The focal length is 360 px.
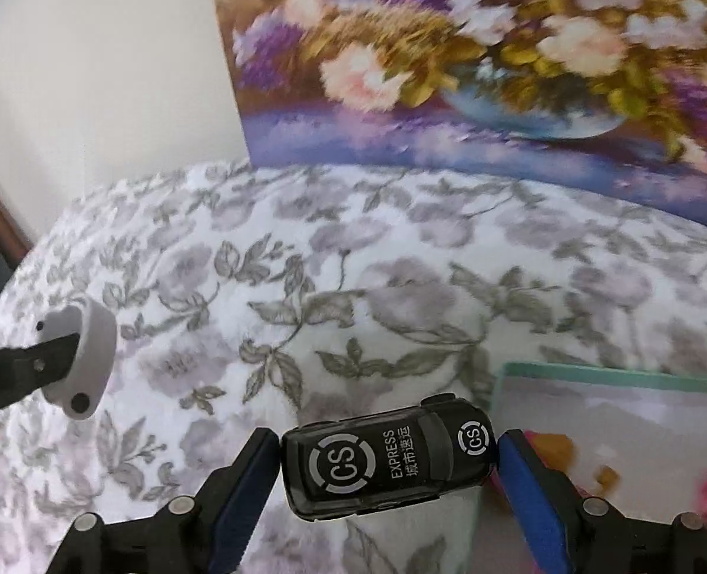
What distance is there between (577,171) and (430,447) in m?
0.312

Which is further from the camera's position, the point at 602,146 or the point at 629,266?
the point at 602,146

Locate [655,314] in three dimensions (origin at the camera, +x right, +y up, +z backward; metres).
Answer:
(0.218, -0.012, -0.197)

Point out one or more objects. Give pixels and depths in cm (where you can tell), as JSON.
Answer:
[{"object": "flower painting", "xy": [496, 39], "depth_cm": 24.0}, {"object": "mint-rimmed clear box", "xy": [643, 380]}, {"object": "black toy van", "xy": [390, 465], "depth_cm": 9.2}]

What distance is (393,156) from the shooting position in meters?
0.352

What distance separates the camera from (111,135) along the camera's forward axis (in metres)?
0.481

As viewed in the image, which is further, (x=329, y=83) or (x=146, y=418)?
(x=329, y=83)

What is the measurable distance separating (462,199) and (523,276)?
100 millimetres

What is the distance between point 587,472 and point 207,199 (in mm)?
436

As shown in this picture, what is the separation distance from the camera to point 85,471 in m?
0.201

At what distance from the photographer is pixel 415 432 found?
0.320 feet

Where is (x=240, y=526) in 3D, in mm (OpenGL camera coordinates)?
(-29, -56, -70)

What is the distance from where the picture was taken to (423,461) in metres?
0.093

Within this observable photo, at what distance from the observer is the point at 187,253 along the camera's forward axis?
33.5 cm

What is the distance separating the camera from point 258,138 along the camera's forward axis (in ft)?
1.274

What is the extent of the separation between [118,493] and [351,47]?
414 mm

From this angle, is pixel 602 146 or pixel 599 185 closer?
pixel 602 146

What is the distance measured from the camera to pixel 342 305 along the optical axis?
239mm
